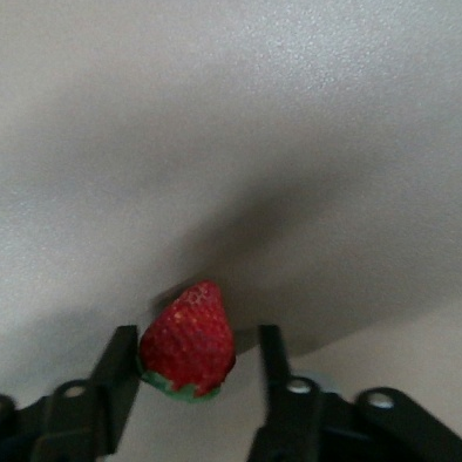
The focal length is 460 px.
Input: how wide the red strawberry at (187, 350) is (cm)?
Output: 2.9 cm
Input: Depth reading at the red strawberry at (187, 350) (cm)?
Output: 14.1 cm
